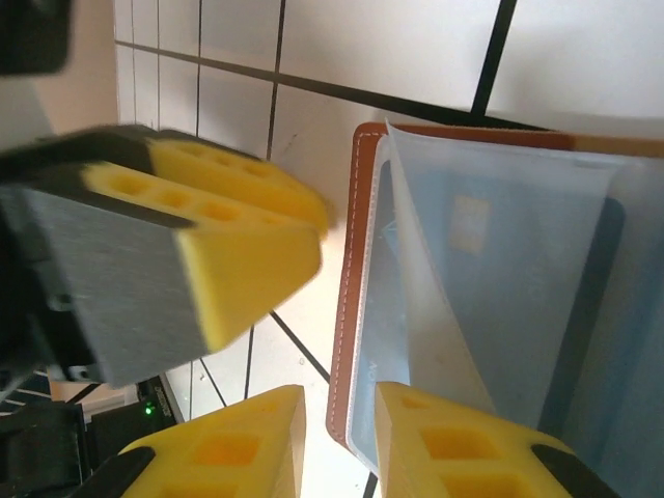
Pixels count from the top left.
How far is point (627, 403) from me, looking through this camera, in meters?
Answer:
approx. 0.061 meters
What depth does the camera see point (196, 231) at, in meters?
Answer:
approx. 0.092 meters
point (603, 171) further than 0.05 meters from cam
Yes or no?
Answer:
yes
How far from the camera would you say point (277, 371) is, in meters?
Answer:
approx. 0.193 meters
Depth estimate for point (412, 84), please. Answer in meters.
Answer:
approx. 0.106 meters
